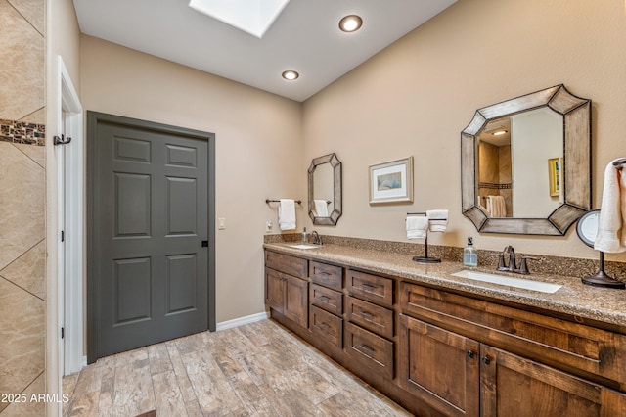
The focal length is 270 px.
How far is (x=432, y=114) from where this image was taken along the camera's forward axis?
7.06ft

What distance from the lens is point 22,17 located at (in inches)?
50.3

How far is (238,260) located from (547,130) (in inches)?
113

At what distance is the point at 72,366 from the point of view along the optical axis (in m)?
2.12

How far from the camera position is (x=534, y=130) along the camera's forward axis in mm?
1649

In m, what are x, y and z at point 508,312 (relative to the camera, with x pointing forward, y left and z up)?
(1.21, -0.87, -0.46)

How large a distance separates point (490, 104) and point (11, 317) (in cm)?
290

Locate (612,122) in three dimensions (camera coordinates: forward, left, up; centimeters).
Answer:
(138, -153, 44)

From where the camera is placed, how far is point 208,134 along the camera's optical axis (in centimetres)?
289

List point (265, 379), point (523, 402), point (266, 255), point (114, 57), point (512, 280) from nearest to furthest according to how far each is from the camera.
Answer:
point (523, 402) < point (512, 280) < point (265, 379) < point (114, 57) < point (266, 255)

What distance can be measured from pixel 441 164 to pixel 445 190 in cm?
20

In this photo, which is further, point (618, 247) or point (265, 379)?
point (265, 379)

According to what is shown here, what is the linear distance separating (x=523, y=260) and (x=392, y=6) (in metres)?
1.96

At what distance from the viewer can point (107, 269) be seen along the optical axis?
7.83 feet

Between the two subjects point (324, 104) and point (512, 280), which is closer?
point (512, 280)

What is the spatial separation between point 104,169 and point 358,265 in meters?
2.33

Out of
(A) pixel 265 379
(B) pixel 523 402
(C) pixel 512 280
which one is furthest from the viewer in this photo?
(A) pixel 265 379

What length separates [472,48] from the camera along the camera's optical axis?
1.92 meters

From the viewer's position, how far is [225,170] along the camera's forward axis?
118 inches

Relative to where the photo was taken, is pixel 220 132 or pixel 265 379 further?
pixel 220 132

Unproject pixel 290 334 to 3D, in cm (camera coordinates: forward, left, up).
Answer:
(282, 24, -131)

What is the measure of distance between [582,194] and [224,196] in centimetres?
287

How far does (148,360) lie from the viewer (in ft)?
7.59
